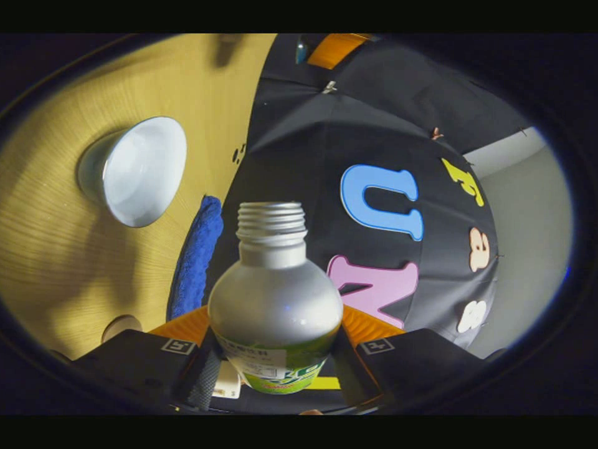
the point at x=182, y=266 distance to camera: 0.25 m
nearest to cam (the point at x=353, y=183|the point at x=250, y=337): the point at x=250, y=337
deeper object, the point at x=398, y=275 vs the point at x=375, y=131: the point at x=375, y=131
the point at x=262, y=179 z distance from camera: 0.55 m
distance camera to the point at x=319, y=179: 0.54 m
